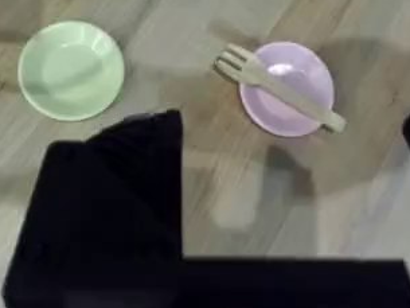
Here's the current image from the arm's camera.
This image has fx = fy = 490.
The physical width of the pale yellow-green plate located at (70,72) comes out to 0.079 meters.
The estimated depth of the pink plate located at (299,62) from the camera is 0.406 meters.
